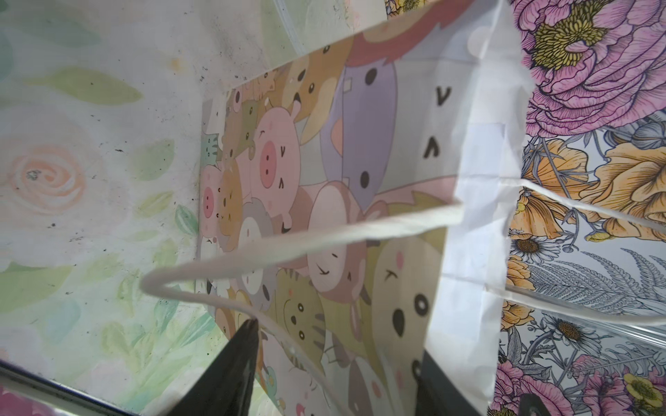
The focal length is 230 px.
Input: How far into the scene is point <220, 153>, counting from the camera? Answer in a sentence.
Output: From the viewpoint of this photo, point <220, 153> is 0.209 meters away.
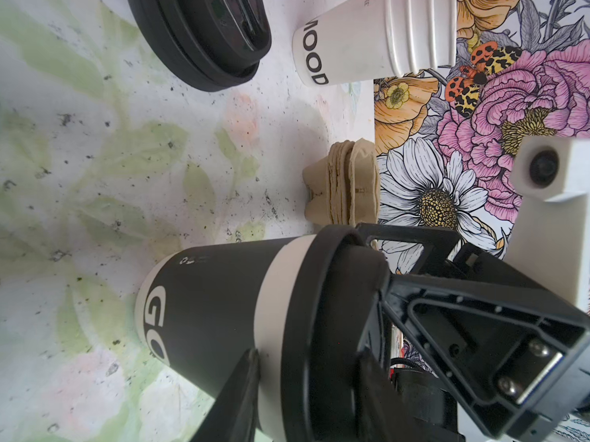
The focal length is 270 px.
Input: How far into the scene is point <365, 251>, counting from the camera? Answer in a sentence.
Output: From the viewpoint of this photo, point <365, 251> is 0.103 meters away.
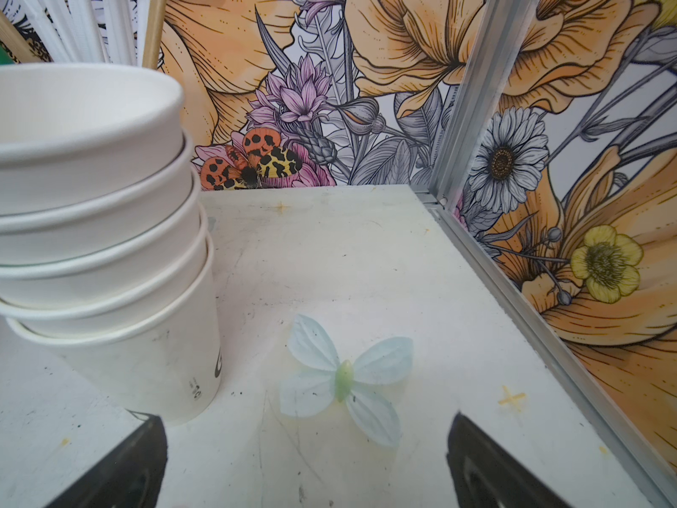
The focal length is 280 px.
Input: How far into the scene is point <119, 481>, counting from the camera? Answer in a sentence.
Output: From the viewpoint of this photo, point <119, 481> is 0.061 meters away.
